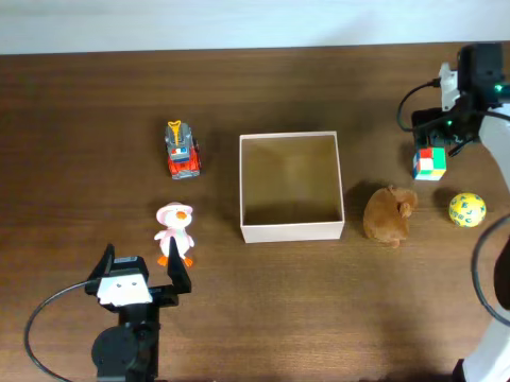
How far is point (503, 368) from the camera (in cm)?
61.4
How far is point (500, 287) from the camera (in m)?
0.546
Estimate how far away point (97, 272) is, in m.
0.719
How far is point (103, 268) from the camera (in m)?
0.727
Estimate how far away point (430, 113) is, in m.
0.815
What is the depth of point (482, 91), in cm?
63.3
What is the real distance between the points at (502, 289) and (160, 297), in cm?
45.9
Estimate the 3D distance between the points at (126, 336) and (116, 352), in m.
0.021
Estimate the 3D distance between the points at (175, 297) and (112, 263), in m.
0.120
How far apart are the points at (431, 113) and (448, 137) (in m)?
0.050
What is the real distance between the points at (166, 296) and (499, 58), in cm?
59.1
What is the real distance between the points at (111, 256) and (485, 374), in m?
0.570
